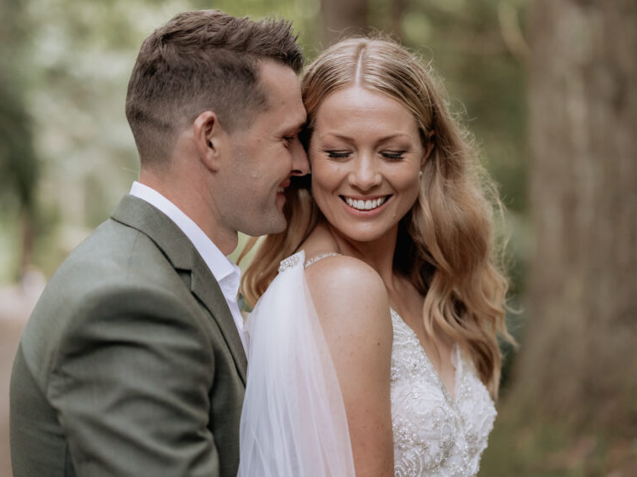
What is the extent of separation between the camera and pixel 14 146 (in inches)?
488

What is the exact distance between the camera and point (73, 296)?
5.57 ft

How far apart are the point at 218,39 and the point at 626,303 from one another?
4.23 m

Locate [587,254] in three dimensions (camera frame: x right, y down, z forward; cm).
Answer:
(191, 11, 557)

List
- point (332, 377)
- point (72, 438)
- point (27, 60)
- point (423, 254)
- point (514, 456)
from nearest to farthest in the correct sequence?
point (72, 438)
point (332, 377)
point (423, 254)
point (514, 456)
point (27, 60)

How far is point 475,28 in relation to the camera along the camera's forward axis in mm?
10865

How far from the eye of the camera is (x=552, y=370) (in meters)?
5.76

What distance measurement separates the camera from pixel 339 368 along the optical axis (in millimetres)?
2089

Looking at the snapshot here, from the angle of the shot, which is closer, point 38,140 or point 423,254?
point 423,254

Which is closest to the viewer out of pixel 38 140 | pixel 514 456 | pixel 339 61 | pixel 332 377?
pixel 332 377

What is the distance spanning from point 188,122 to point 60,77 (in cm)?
1773

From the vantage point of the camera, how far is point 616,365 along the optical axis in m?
5.48

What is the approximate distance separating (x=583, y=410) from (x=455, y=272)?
309 cm

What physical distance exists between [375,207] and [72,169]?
19927mm

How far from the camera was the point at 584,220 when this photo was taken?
18.3 ft

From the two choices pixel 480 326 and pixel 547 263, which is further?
pixel 547 263

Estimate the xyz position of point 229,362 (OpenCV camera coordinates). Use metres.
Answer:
(-0.22, 0.31, 1.95)

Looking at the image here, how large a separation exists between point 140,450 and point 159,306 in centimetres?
31

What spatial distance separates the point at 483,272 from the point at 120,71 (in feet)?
56.5

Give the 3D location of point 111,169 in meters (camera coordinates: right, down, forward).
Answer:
(-5.82, -1.93, 21.72)

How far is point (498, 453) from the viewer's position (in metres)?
5.65

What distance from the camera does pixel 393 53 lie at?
101 inches
